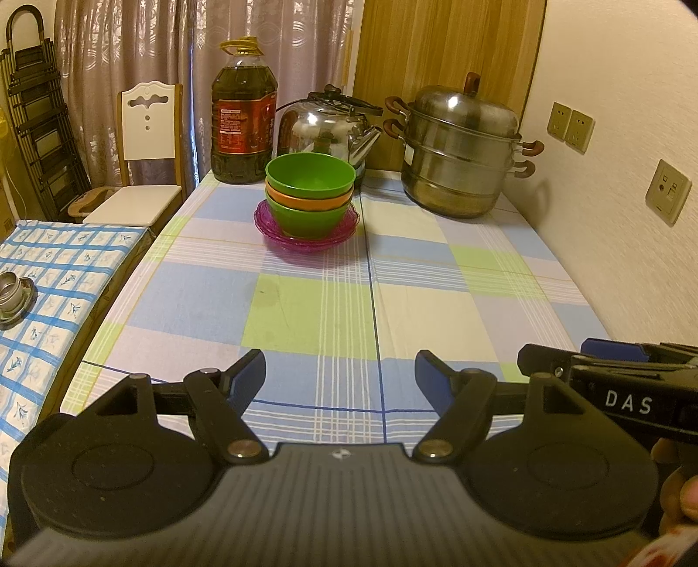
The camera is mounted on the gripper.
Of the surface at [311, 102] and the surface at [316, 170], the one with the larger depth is the surface at [311, 102].
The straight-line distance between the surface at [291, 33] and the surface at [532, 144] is 1342 mm.
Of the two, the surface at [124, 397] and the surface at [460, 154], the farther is the surface at [460, 154].
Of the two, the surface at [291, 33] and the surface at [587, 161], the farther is the surface at [291, 33].
